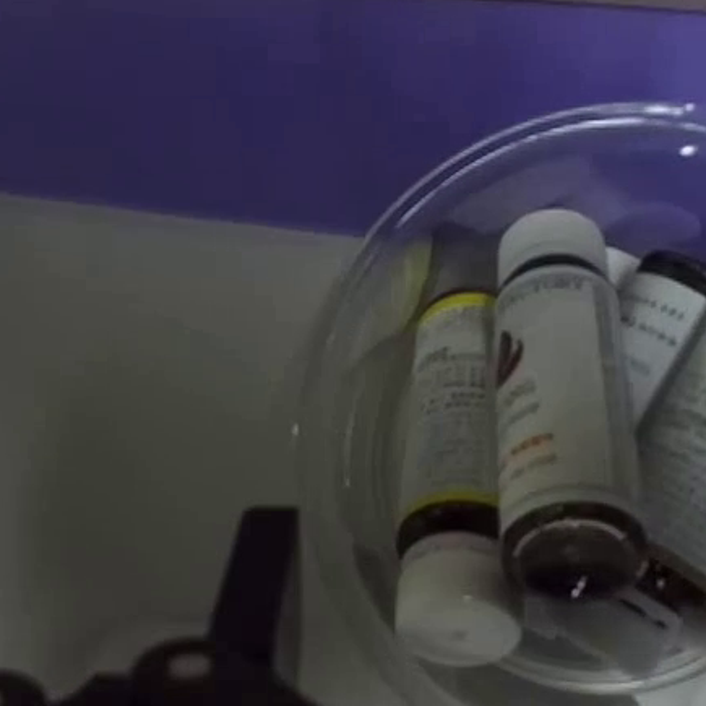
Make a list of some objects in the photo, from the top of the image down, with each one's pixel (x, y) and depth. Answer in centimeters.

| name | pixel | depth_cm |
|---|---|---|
| small brown glass bottle | [572, 528] | 18.8 |
| small brown glass bottle | [456, 606] | 20.0 |

